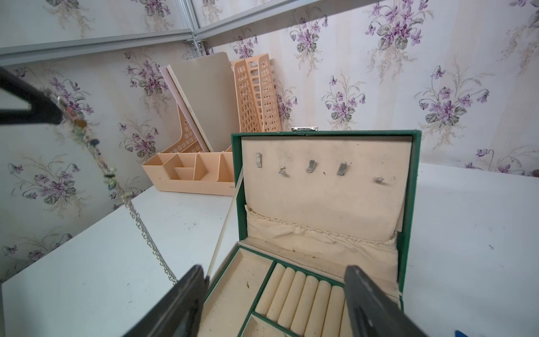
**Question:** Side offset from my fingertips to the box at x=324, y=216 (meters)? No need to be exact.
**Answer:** right 0.07 meters

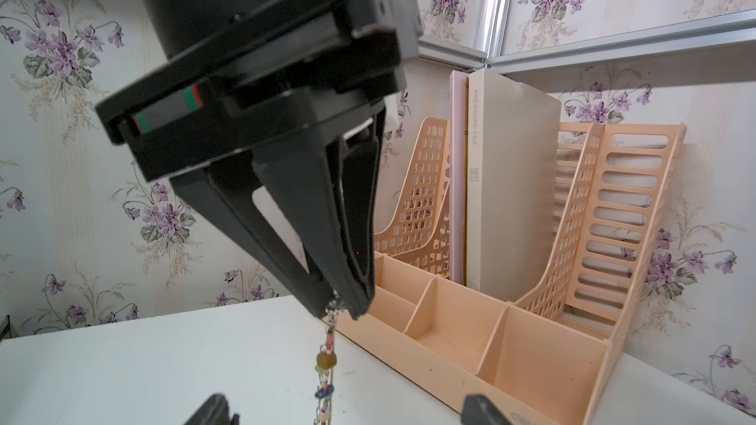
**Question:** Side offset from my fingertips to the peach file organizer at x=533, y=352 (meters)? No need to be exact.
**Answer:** right 0.18 meters

